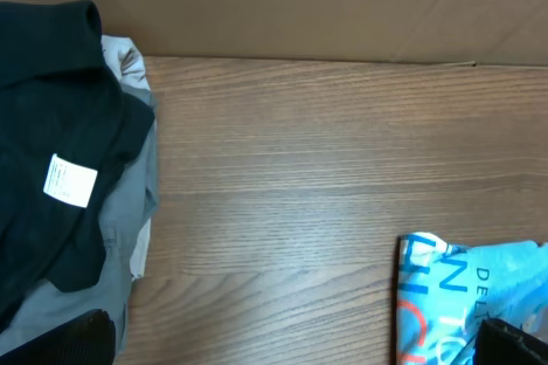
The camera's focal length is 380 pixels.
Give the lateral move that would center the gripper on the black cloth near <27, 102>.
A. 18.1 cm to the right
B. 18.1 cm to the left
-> B. 18.1 cm to the left
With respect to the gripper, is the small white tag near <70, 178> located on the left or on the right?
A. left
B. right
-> A. left
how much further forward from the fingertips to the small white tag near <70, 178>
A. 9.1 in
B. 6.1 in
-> B. 6.1 in
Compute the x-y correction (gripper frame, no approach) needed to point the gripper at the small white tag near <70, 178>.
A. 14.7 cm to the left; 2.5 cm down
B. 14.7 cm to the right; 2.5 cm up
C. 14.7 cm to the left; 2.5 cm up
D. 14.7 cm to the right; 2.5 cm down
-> A. 14.7 cm to the left; 2.5 cm down
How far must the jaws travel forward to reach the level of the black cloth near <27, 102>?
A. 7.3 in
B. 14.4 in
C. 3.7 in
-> A. 7.3 in
